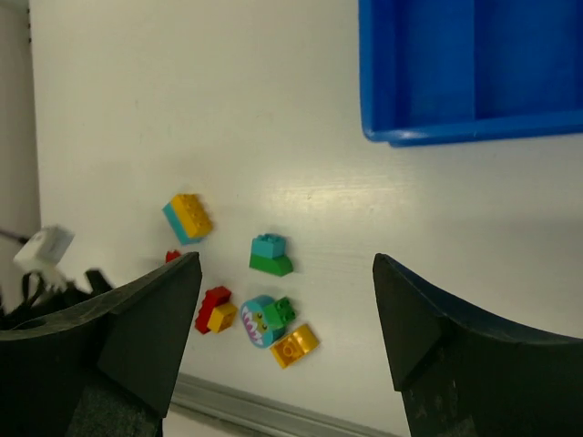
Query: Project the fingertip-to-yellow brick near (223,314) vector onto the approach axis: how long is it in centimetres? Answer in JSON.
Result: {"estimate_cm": 12.6}
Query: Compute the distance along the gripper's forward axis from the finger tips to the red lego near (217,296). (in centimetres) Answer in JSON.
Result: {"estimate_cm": 14.7}
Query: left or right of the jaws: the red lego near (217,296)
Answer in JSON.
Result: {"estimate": "left"}
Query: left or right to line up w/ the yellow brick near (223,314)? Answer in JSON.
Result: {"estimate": "left"}
